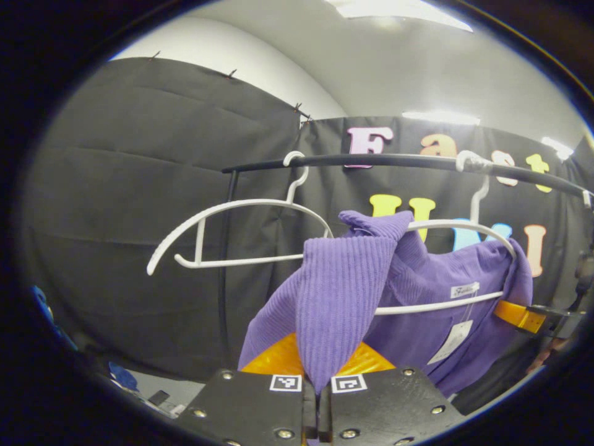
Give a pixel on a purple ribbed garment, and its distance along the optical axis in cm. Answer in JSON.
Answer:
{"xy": [429, 291], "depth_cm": 16.3}

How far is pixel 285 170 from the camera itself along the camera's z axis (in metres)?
1.23

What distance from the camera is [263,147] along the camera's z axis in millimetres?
1119

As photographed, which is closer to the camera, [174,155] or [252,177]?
[174,155]

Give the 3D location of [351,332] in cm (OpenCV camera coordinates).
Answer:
(2.7, 6.5, 8.6)

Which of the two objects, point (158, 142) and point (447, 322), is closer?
point (447, 322)

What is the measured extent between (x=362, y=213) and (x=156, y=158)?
1074mm

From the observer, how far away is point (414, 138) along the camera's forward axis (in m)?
0.93

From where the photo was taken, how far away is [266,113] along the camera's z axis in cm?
113.6

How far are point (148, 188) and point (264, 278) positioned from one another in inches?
32.23

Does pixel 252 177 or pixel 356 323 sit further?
pixel 252 177

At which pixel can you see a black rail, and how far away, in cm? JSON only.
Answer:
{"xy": [397, 162], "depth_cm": 21.7}

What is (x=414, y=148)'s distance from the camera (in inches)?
36.38

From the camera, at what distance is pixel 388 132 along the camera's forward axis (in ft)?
3.32

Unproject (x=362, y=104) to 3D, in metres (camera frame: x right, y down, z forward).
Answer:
(1.043, -2.269, 2.615)

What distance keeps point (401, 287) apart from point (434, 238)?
33.09 inches

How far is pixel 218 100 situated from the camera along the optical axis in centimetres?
86.4

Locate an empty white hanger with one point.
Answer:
[239, 203]

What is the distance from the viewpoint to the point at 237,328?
0.95 m

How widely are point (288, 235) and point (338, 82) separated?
9.075 ft
